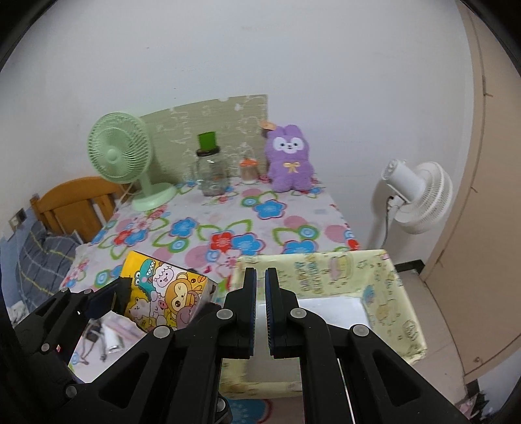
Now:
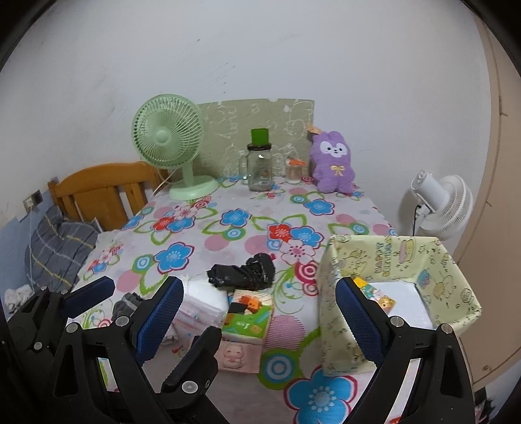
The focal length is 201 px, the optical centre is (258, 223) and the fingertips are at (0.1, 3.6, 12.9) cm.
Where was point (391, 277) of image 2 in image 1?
[327, 294]
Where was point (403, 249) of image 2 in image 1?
[334, 266]
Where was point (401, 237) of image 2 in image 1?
[334, 251]
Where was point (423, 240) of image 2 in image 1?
[363, 254]
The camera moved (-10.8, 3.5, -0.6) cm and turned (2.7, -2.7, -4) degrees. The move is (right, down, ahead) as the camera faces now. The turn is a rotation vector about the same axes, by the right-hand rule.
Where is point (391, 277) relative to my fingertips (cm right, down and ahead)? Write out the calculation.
Match in image 1: (327, 294)
Lens distortion: too large to triangulate
Depth by eye ≈ 26.0 cm
Right of the camera ≈ 21.0 cm
Down from the camera ≈ 8.5 cm
Offset = (right, down, depth) − fingertips = (21.0, 8.5, 26.0) − (0.1, 3.6, 12.9) = (20.9, 4.9, 13.1) cm
Would the fingertips close on that exact spot? no
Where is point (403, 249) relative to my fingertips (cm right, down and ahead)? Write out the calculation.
Match in image 1: (334, 266)
Lens distortion: too large to triangulate
Depth by eye ≈ 23.5 cm
Right of the camera ≈ 21.0 cm
Down from the camera ≈ 3.7 cm
Offset = (right, down, depth) − fingertips = (21.0, 3.7, 23.5) − (0.1, 3.6, 12.9) = (20.9, 0.1, 10.6) cm
Would the fingertips close on that exact spot? no
